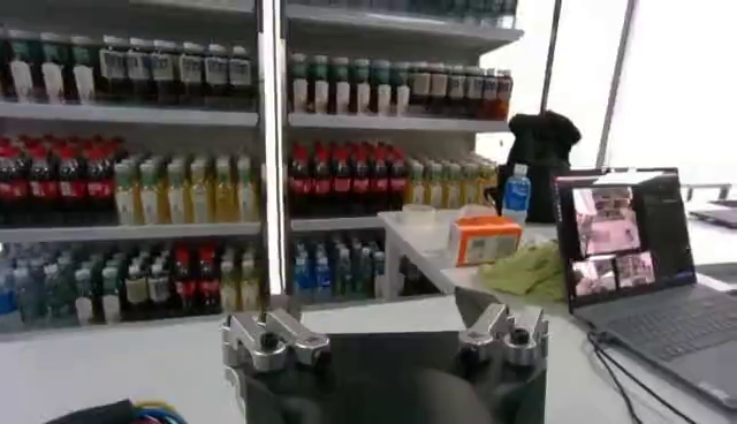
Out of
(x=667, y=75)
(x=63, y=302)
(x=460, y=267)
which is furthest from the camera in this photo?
(x=667, y=75)

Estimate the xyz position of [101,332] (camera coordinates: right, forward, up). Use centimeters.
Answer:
(-38.4, 53.4, -16.0)

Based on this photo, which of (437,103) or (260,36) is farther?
(437,103)

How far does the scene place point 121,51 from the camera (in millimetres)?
1129

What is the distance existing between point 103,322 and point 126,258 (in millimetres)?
217

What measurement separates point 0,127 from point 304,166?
108.4 centimetres

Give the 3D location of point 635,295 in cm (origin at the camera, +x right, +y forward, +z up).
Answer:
(48.5, 69.9, -14.1)

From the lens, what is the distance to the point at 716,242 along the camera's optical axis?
3.628 ft

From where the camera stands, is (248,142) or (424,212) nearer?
(424,212)

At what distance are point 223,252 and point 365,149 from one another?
25.98 inches

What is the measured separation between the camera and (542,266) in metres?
0.706

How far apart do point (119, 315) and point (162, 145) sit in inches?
25.24

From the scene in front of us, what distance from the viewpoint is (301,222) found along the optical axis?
1.300 metres

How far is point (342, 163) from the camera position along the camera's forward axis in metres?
1.355

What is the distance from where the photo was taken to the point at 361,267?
1.445 meters

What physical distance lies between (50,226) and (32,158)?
8.12 inches

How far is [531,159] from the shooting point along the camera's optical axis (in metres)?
1.206

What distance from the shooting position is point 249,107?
4.164 ft

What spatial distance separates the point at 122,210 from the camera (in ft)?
3.887

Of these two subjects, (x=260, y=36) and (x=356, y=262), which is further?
(x=356, y=262)

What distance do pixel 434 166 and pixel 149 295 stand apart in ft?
3.597

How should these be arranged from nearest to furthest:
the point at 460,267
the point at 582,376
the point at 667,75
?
the point at 582,376 → the point at 460,267 → the point at 667,75

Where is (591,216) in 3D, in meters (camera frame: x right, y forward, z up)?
(0.394, 0.684, 0.006)
